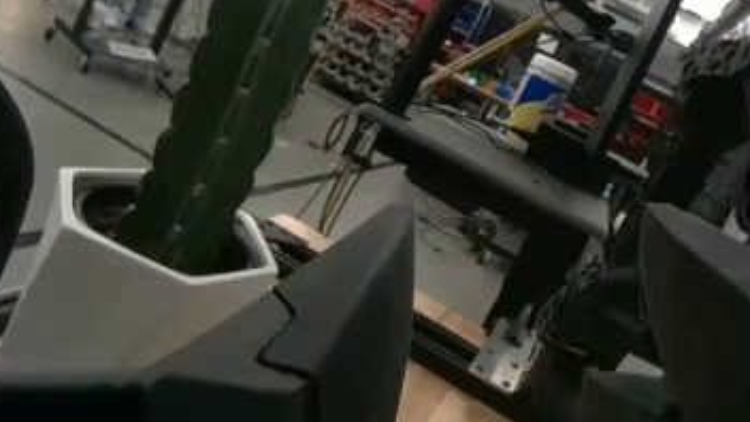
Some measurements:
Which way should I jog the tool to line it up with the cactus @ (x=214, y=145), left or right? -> Looks like left.
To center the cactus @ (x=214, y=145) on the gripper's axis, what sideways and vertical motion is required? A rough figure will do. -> Move 16 centimeters to the left and 10 centimeters down.
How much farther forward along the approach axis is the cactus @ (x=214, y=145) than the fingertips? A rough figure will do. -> It's 27 centimeters.
